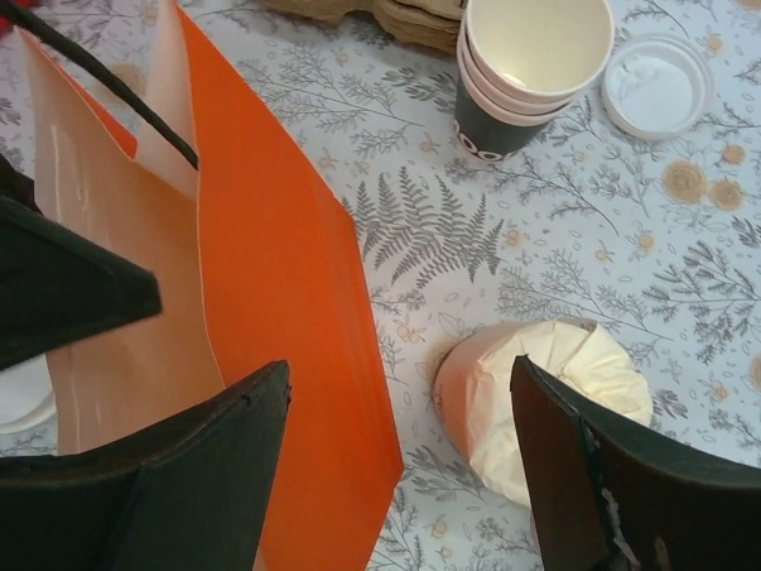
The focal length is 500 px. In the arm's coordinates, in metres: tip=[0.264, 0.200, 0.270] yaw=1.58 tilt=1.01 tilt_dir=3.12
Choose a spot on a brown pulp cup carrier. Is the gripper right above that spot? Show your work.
Brown pulp cup carrier: pixel (422, 22)
Going straight down, the gripper lands at: (389, 374)
Gap right in the picture ≈ 0.021 m
Gap up in the picture ≈ 0.263 m
Picture right, in the arm's axes = (cos(yaw), sin(yaw)) = (cos(1.58), sin(1.58)) = (-0.009, 1.000)
Picture up, in the arm's axes = (-sin(yaw), cos(yaw)) = (-1.000, -0.009)
Move = gap right × picture right + gap up × picture up = 0.021 × (-0.009, 1.000) + 0.263 × (-1.000, -0.009) = (-0.263, 0.019) m
Target = tip + move = (0.264, 0.200) + (-0.263, 0.019) = (0.001, 0.219) m
Distance to move = √((-0.263)² + 0.019²) = 0.264 m
Lined up (within 0.02 m)? 0.264 ≥ 0.02, so no
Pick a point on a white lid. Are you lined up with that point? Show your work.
White lid: pixel (658, 89)
Going straight down, the gripper lands at: (389, 374)
Gap right in the picture ≈ 0.233 m
Gap up in the picture ≈ 0.250 m
Picture right, in the arm's axes = (cos(yaw), sin(yaw)) = (cos(1.58), sin(1.58)) = (-0.009, 1.000)
Picture up, in the arm's axes = (-sin(yaw), cos(yaw)) = (-1.000, -0.009)
Move = gap right × picture right + gap up × picture up = 0.233 × (-0.009, 1.000) + 0.250 × (-1.000, -0.009) = (-0.252, 0.231) m
Target = tip + move = (0.264, 0.200) + (-0.252, 0.231) = (0.012, 0.431) m
Distance to move = √((-0.252)² + 0.231²) = 0.342 m
Lined up (within 0.02 m)? 0.342 ≥ 0.02, so no
